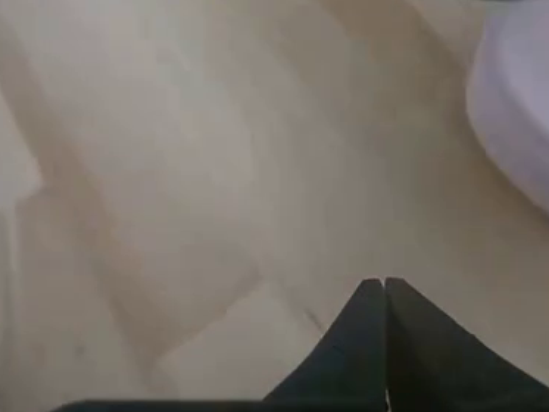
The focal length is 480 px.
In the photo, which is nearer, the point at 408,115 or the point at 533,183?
the point at 533,183

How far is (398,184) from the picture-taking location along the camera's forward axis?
0.493ft

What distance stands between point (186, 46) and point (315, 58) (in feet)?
0.174

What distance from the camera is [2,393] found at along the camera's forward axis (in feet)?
0.554

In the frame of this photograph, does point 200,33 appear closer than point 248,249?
No

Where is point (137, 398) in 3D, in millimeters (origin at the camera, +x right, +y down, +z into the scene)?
(-42, 60, 154)

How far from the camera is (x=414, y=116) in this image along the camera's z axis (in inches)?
6.14

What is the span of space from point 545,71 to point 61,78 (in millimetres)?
180

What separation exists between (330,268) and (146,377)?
0.067m

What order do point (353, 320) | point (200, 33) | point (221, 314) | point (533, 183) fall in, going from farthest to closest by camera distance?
point (200, 33) > point (221, 314) > point (533, 183) > point (353, 320)

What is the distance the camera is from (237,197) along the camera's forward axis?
0.543ft

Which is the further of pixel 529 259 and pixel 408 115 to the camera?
pixel 408 115

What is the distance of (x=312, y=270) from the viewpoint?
15.0cm

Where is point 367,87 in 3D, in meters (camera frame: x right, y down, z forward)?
(0.033, -0.041, 0.164)

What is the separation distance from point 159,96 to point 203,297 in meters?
0.080

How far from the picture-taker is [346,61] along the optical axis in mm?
170

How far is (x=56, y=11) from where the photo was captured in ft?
0.717

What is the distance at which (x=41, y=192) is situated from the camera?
0.190m

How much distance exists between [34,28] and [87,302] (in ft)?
0.409

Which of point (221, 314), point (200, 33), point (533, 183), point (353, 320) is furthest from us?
point (200, 33)

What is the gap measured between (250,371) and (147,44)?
133mm

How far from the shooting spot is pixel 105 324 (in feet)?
0.543

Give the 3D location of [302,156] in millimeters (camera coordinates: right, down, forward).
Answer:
(10, -17, 163)
